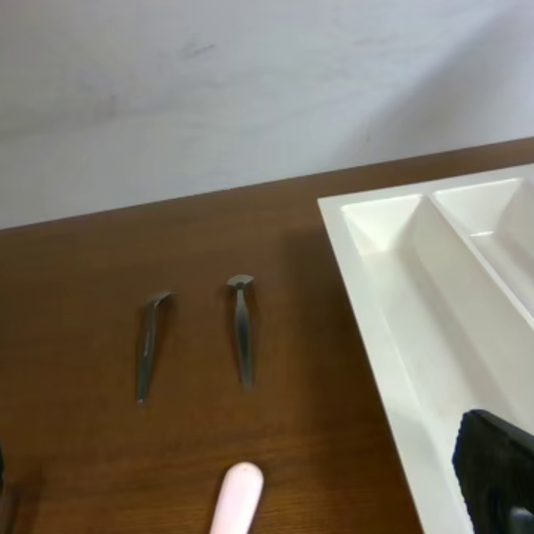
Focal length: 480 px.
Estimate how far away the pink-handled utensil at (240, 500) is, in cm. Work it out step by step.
Real size ≈ 1.9 cm
Edge pixels: (220, 495), (256, 505)
Size in pixels = √((256 - 220)² + (505 - 495)²) = 37 px
Distance = focal length × real size / size in pixels = 480 × 1.9 / 37 = 24.6 cm
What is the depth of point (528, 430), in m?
0.26
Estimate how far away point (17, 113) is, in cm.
57.3
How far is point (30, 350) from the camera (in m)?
0.41
